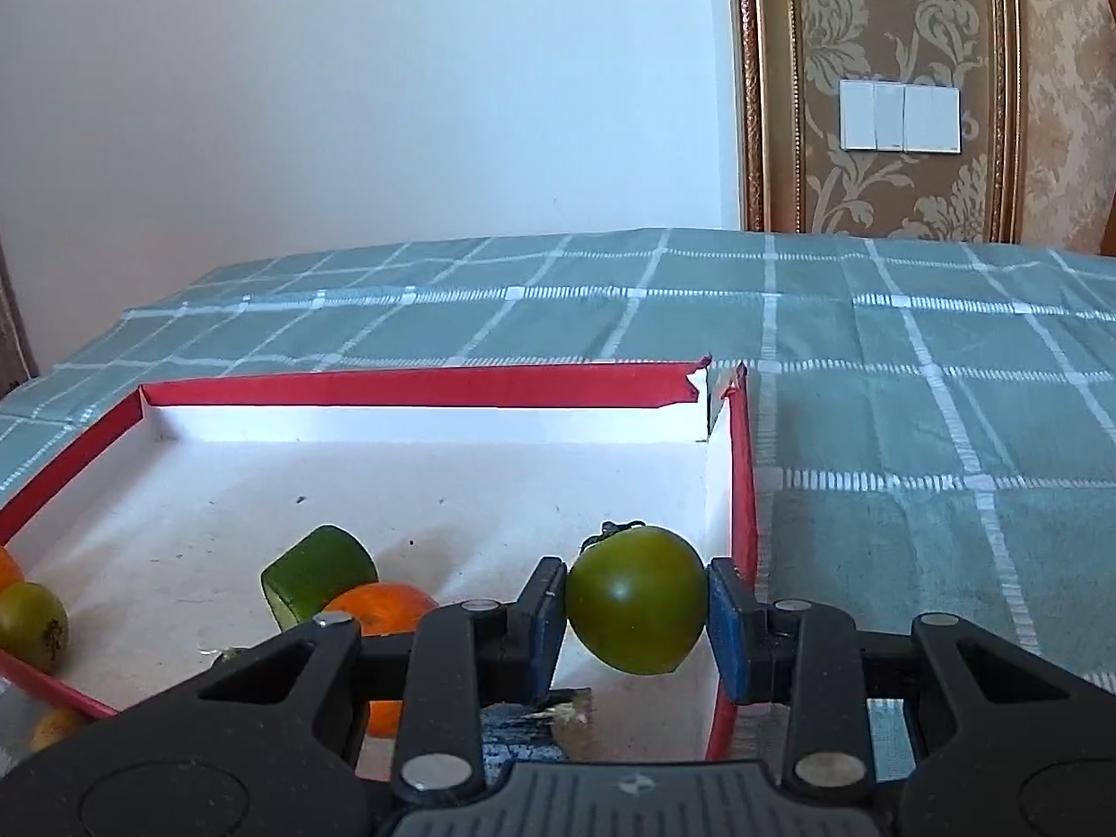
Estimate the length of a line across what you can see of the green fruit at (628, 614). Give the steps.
True size ≈ 2.9 cm
Edge pixels: (605, 662), (670, 532)
Size in the image = √((670 - 605)² + (662 - 532)²) = 145 px
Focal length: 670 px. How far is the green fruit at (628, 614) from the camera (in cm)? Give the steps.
Depth = focal length × true size / size in the image = 670 × 2.9 / 145 = 13.4 cm
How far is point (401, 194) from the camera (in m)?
0.81
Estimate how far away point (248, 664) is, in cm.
7.3
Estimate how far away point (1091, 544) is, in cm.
20.4
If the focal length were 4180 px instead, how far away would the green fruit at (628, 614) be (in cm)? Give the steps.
Depth = focal length × true size / size in the image = 4180 × 2.9 / 145 = 83.6 cm
